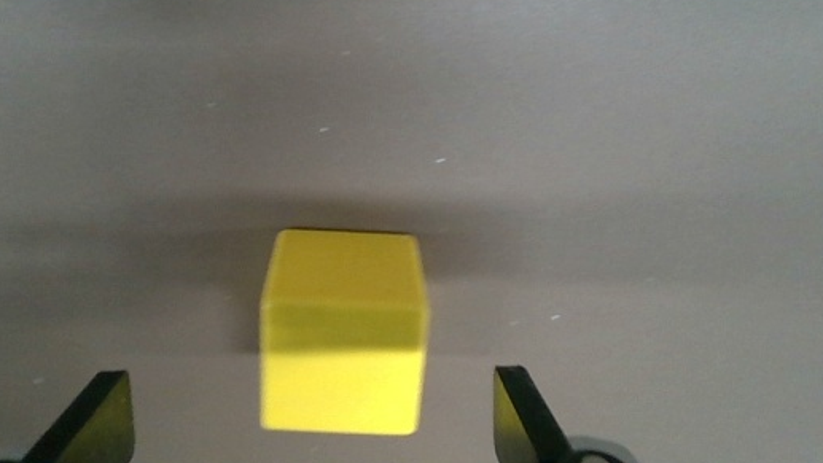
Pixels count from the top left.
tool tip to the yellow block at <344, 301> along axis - 0.03 meters
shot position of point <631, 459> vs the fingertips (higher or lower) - lower
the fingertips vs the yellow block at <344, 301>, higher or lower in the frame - lower
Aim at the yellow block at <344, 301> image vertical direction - up
